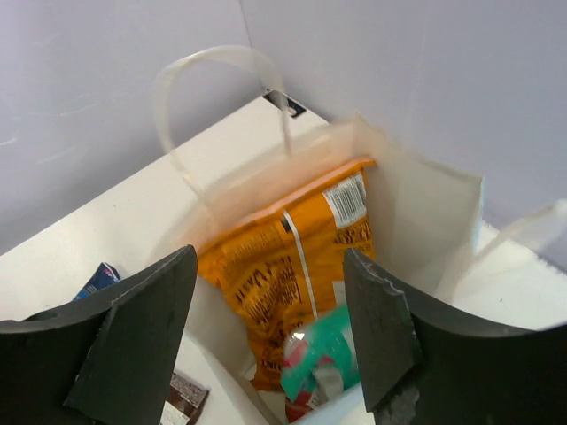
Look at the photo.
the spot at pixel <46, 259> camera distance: 574 millimeters.
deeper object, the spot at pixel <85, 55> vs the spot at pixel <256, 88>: The spot at pixel <256, 88>.
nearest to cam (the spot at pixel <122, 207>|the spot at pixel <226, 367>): The spot at pixel <226, 367>.
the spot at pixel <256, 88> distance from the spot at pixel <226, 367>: 591 millimeters.
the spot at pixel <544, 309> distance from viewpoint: 409 millimeters.
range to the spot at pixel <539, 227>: 428 millimeters.
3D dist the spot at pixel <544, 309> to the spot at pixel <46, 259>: 728 millimeters.
